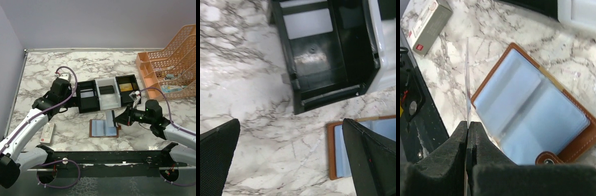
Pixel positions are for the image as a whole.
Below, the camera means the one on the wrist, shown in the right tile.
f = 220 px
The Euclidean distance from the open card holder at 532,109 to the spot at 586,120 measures 6.0 cm.
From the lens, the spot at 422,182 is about 3.5 cm away.
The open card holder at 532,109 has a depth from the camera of 23.6 cm.
